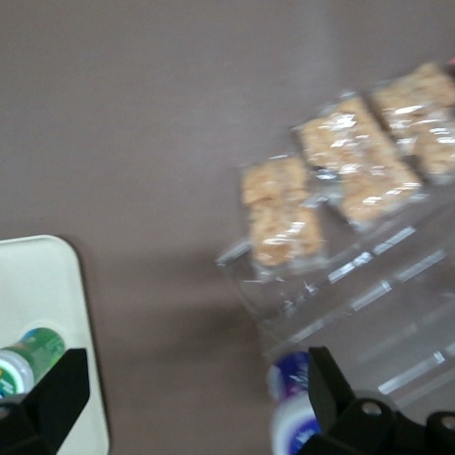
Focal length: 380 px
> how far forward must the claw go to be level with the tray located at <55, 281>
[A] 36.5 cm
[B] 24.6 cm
B
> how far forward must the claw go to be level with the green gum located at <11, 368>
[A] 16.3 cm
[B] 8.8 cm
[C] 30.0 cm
A
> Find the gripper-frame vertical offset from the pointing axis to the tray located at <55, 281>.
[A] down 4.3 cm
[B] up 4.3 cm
A
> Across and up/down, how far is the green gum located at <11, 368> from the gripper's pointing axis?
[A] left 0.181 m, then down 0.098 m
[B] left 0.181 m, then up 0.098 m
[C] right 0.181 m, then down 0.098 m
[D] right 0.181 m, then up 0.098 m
A
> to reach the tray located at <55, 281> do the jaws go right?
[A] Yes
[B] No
B
